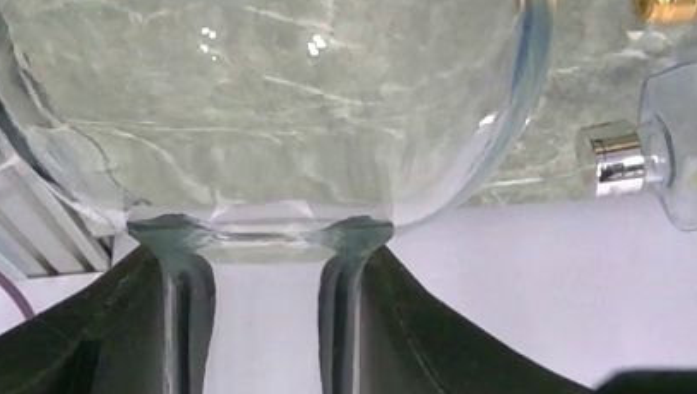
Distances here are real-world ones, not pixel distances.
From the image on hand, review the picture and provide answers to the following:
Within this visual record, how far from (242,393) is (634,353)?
494 millimetres

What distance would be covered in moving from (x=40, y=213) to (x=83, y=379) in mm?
441

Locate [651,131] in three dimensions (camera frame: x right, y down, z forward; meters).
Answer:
(0.140, -0.031, 0.355)

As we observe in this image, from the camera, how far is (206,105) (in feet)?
0.37

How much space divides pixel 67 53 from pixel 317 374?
0.07 metres

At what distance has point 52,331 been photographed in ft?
0.29

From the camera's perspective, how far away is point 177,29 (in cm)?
10.7

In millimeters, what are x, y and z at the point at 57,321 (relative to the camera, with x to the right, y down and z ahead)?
(-37, 16, 92)

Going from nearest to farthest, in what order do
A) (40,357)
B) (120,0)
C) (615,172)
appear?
(40,357), (120,0), (615,172)

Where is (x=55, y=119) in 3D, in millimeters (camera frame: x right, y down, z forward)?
(-46, -12, 112)

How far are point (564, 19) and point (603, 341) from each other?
296 mm

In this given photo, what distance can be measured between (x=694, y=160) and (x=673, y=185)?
17mm

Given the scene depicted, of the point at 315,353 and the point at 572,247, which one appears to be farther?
the point at 572,247

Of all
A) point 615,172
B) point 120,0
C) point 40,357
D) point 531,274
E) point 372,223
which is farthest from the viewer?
point 531,274

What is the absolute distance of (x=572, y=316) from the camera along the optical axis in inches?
22.36

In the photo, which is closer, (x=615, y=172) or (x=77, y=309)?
(x=77, y=309)

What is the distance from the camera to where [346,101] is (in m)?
0.12

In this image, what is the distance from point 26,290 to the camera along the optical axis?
580 millimetres

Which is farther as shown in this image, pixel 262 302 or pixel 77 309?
pixel 262 302

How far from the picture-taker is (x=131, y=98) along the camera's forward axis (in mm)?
111

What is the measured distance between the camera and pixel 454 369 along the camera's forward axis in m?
0.08

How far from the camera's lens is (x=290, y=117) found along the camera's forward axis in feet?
0.38
